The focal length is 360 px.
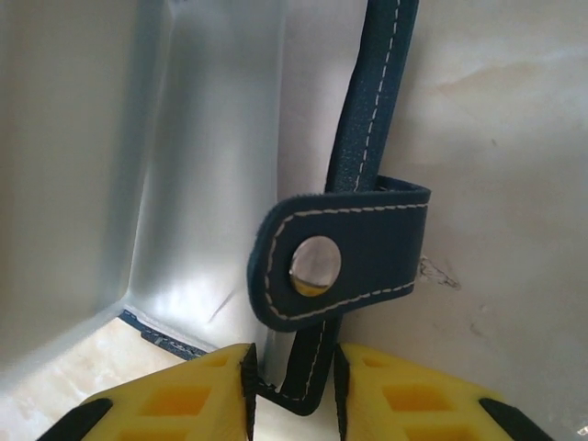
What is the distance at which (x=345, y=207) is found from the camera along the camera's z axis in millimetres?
64

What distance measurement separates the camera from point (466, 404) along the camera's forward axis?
0.061 meters

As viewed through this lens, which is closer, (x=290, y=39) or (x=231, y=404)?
(x=231, y=404)

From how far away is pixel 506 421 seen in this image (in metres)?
0.057

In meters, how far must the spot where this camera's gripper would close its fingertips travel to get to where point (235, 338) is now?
0.024

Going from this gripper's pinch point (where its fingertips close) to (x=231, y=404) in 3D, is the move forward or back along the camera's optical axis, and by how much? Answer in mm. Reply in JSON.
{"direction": "back", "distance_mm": 21}

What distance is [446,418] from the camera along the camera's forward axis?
5.8 cm

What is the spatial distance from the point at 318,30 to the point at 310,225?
6.3 centimetres

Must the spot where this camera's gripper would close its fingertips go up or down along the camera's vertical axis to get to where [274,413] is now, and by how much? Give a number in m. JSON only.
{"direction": "down", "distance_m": 0.020}

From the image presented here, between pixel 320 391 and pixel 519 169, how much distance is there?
71 mm

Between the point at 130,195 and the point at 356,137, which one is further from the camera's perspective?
the point at 130,195

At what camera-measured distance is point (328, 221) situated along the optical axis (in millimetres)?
61

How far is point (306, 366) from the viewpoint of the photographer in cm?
9.0

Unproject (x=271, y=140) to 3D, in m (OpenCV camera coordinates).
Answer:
(-0.006, -0.024, 0.101)

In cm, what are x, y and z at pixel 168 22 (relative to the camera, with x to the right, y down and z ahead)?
(-3.7, -6.0, 10.6)

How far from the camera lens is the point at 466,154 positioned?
0.085 m

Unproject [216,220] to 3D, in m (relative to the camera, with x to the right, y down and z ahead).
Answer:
(-0.023, -0.001, 0.109)

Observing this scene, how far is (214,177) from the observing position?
105 mm

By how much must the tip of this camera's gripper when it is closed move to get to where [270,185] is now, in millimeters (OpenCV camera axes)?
(-7, -46, 9)

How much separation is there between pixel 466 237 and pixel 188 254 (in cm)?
7.9

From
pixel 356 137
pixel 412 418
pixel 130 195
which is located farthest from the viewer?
pixel 130 195

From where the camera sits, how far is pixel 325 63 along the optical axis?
0.313 feet

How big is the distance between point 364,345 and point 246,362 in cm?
3.1

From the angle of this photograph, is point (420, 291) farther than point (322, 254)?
Yes

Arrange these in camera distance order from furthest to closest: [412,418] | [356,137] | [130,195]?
[130,195] → [356,137] → [412,418]

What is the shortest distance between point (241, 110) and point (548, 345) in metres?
0.097

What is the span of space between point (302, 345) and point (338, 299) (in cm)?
3.1
